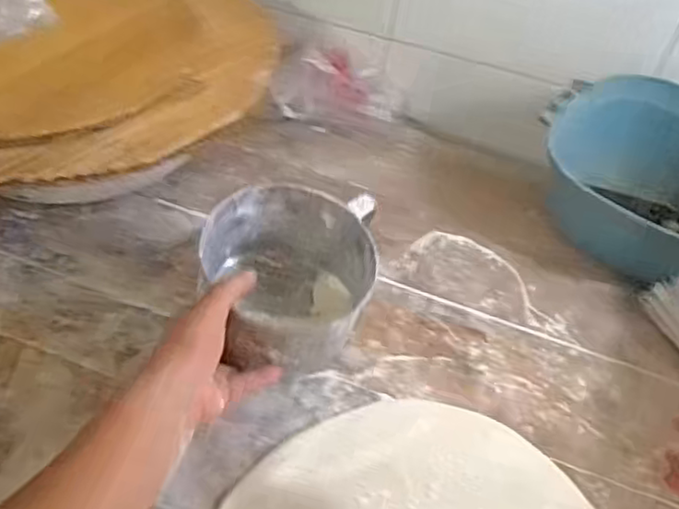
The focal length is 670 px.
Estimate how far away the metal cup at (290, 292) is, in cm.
57.0
